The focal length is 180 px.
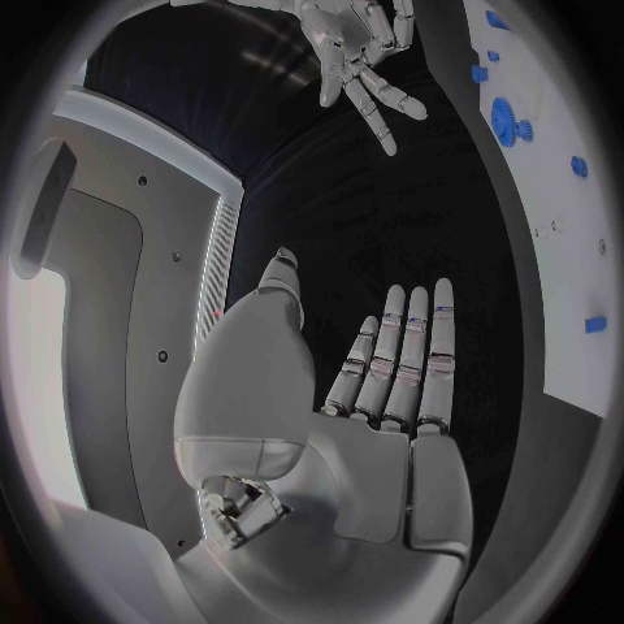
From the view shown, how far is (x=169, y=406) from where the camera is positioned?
3.249 ft

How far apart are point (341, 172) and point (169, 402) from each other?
5.536 feet

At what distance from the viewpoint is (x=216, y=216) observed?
4.200 feet

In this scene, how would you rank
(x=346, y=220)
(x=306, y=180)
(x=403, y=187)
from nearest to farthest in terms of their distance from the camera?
(x=403, y=187) → (x=346, y=220) → (x=306, y=180)

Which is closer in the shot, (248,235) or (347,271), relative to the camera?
(347,271)

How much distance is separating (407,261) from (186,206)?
158.8 centimetres

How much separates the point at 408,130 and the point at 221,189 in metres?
1.464

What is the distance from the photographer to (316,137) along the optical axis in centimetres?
91.7

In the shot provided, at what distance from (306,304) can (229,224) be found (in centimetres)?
107.5

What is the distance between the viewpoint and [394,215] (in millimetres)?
586

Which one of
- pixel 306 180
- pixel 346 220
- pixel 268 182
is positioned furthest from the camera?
pixel 268 182

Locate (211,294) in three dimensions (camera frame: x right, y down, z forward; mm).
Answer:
(-836, -103, 1257)

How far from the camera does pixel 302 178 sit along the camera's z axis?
92.9 cm

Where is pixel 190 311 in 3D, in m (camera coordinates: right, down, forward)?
(-0.975, 0.005, 1.160)

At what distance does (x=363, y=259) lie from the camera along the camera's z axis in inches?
25.49

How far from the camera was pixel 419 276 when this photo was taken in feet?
1.694

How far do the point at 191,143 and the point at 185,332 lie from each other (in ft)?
4.286

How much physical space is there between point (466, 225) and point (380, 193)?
0.347 meters

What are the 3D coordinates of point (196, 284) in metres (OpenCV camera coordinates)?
(-0.942, -0.168, 1.199)

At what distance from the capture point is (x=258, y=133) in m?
1.055

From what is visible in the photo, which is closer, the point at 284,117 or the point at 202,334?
the point at 284,117

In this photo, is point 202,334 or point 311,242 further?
point 202,334

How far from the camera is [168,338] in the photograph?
1.033 metres
